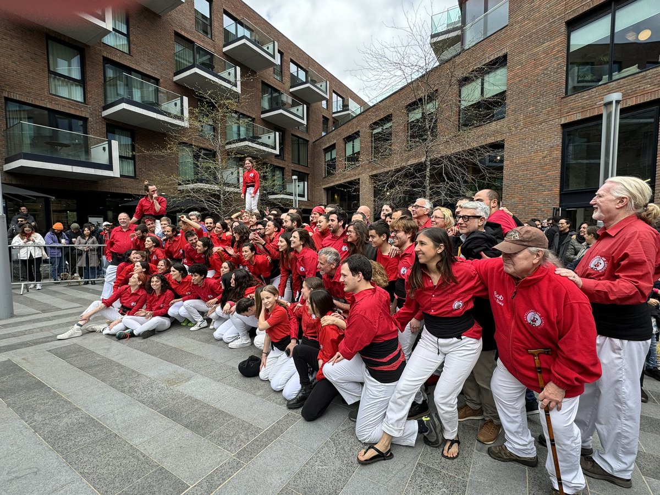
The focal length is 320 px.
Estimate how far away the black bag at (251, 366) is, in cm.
424.6
